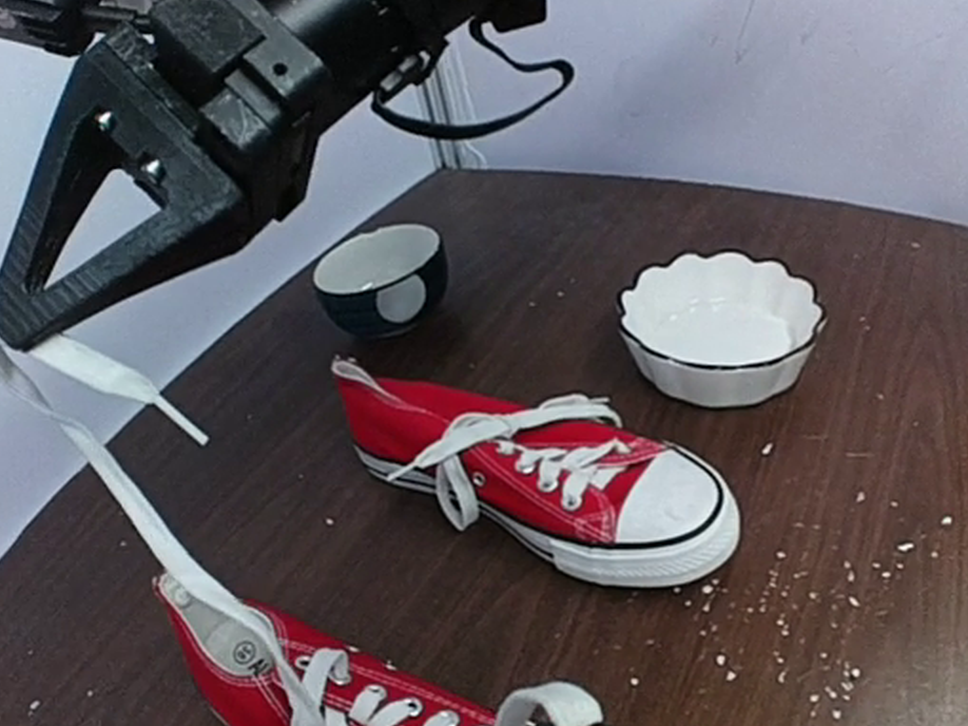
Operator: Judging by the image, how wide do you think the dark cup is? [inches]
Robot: 4.0 in
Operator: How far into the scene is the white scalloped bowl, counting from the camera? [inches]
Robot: 17.8 in
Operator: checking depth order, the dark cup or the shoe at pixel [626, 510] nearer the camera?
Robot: The shoe
